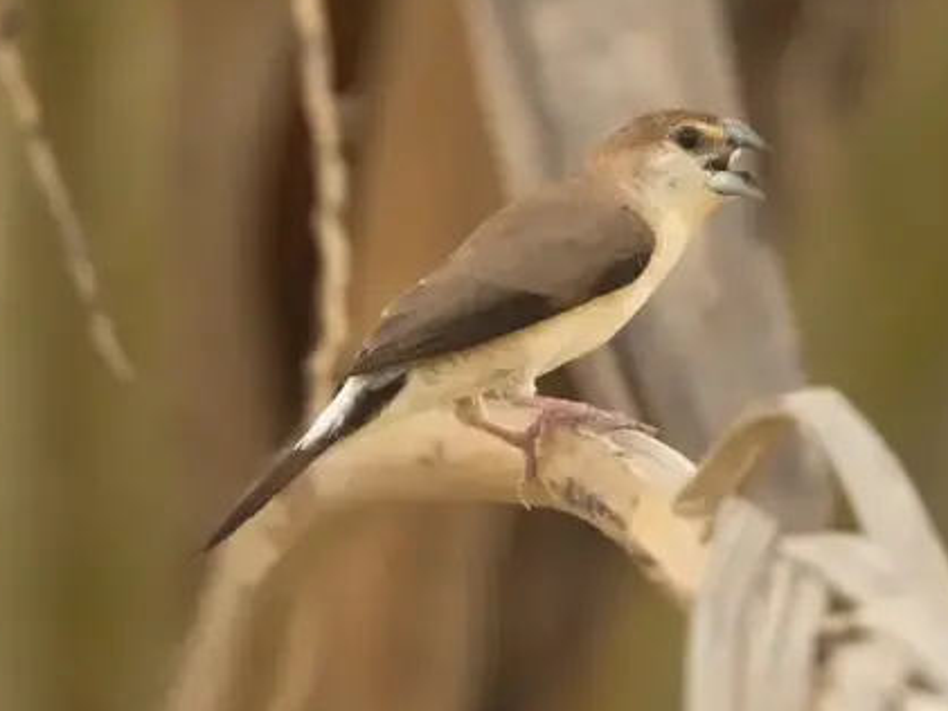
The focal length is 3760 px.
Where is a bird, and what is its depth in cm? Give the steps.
Position in the image: (534, 293)
Opposite edges: (201, 547), (750, 127)
Size in the image = √((750 - 201)² + (547 - 127)²) = 691 px
True size ≈ 11.0 cm
Distance from the camera = focal length · true size / size in the image = 3760 · 11.0 / 691 = 59.9 cm
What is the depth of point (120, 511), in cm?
67.4
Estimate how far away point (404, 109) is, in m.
0.721
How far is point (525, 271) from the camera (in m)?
0.594
